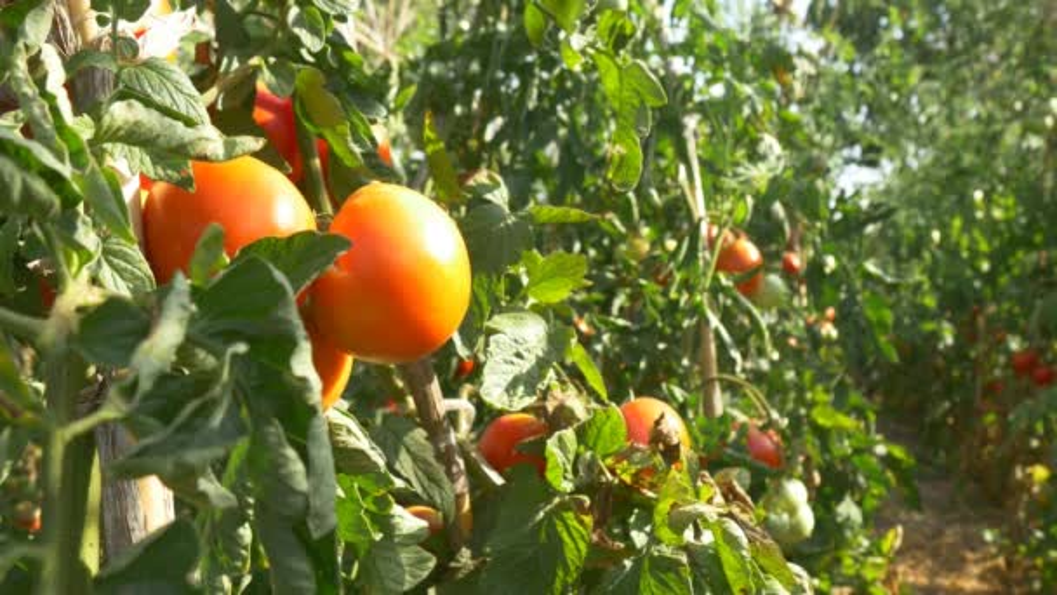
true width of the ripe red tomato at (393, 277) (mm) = 67
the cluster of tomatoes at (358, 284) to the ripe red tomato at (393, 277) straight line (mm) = 17
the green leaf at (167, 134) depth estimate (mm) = 666
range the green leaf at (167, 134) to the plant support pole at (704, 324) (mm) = 843
